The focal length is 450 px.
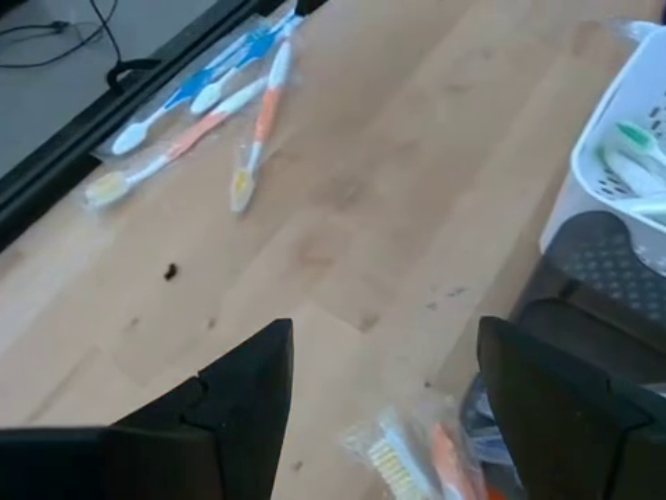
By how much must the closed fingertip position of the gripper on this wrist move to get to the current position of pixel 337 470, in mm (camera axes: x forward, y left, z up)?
(131, 10, -98)

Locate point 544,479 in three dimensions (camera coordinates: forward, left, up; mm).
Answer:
(77, -37, -40)

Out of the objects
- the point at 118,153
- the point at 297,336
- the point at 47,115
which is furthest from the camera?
the point at 47,115

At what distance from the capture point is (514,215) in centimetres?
30.5

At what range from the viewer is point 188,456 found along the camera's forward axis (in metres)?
0.051

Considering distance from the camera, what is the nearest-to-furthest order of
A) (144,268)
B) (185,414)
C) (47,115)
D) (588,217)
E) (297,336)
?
(185,414) → (588,217) → (297,336) → (144,268) → (47,115)

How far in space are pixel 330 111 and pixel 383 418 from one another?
0.236 metres

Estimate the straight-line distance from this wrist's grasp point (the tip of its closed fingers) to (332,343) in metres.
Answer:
0.169

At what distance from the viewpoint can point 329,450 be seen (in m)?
0.245

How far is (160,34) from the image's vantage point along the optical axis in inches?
69.25

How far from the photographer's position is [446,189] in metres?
0.320

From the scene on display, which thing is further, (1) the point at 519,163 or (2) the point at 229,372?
(1) the point at 519,163

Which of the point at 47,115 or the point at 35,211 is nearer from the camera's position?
the point at 35,211

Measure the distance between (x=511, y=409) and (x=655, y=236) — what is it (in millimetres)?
165

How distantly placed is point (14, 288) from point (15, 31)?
208.1cm

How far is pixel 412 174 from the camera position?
1.077ft

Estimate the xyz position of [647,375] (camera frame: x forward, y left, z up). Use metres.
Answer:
(0.247, -0.178, -0.071)

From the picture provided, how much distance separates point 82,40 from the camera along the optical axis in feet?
5.835

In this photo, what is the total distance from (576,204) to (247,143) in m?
0.238

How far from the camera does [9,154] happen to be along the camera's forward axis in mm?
1520

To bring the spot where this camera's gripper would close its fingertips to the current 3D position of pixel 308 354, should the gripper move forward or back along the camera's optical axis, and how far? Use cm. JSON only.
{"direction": "forward", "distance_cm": 16.2}

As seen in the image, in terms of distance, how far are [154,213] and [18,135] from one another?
1.599 metres

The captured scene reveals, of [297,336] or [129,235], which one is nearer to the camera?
[297,336]

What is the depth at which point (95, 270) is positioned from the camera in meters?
0.310

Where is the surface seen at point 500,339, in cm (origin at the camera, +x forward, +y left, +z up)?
(9.3, -3.5, -1.9)

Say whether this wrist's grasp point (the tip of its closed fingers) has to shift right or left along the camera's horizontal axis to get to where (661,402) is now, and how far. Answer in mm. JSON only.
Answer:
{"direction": "right", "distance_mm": 36}

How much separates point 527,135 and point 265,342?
313mm
